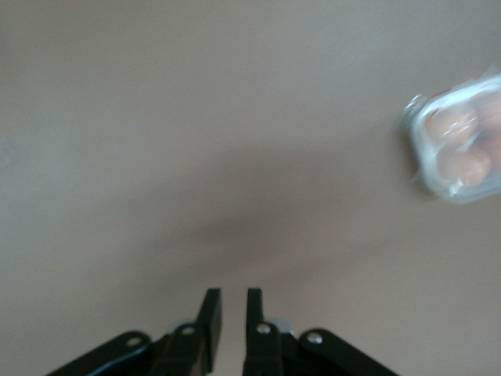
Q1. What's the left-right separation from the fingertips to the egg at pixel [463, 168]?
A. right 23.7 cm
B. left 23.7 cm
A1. A

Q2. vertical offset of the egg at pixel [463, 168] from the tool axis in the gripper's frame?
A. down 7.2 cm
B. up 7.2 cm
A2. B

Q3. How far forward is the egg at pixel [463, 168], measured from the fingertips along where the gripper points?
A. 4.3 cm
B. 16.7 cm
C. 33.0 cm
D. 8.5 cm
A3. B

